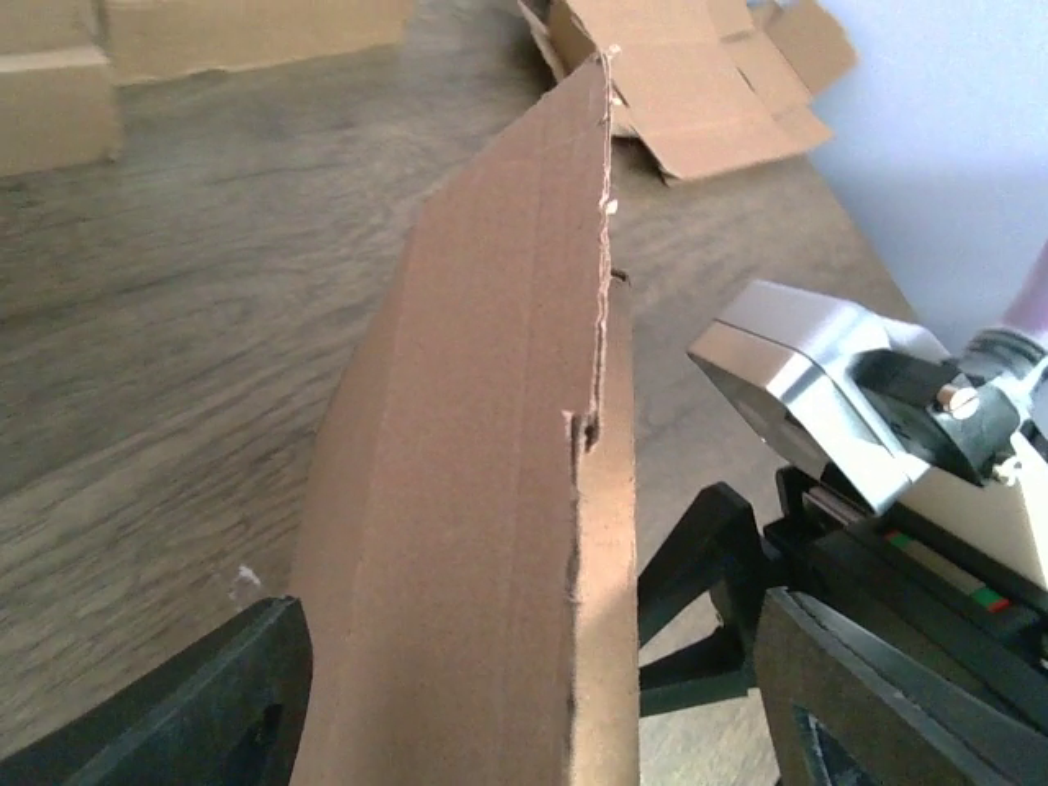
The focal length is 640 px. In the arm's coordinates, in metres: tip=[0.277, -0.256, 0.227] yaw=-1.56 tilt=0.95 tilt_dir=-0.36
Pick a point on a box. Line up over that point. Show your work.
Box: pixel (59, 121)
Going straight down, the gripper lands at: (534, 632)
Error right in the image ≈ -0.137 m
Error up in the image ≈ 0.215 m
Image right, in the arm's axes = (cos(yaw), sin(yaw)) = (cos(-1.56), sin(-1.56)) = (0.011, -1.000)
Image up, in the arm's axes = (-sin(yaw), cos(yaw)) = (1.000, 0.011)
Move = error right × image right + error up × image up = -0.137 × (0.011, -1.000) + 0.215 × (1.000, 0.011) = (0.213, 0.139) m
Target = tip + move = (0.277, -0.256) + (0.213, 0.139) = (0.490, -0.117) m
Distance to move = √(0.213² + 0.139²) = 0.254 m
Already lined up (within 0.02 m)? 0.254 ≥ 0.02, so no
